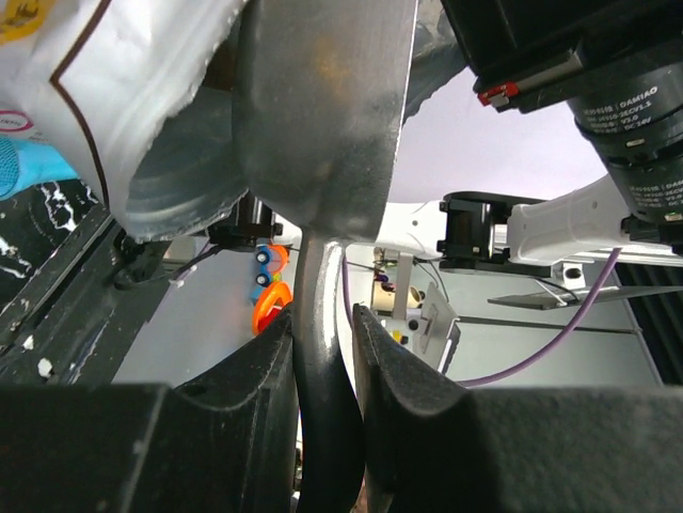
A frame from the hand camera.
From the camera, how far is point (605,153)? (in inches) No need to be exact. 8 inches
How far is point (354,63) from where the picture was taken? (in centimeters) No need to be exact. 8 centimeters
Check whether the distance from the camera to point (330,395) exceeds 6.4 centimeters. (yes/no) yes
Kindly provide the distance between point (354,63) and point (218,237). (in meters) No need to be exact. 0.41 meters
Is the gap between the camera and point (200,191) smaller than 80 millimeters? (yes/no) no
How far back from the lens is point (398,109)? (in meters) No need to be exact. 0.09 meters
